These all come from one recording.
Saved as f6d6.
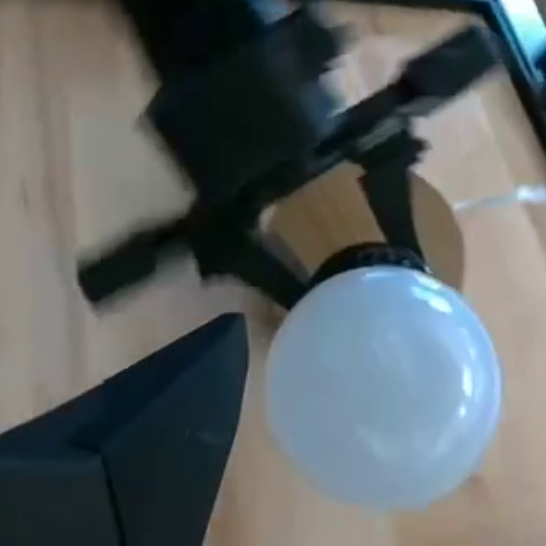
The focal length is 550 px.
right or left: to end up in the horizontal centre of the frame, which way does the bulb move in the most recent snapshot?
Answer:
Left.
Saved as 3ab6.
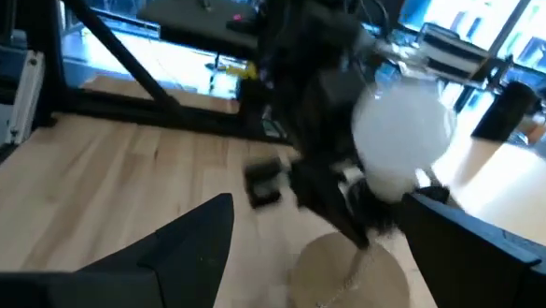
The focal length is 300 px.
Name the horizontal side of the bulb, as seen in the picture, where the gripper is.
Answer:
Left.
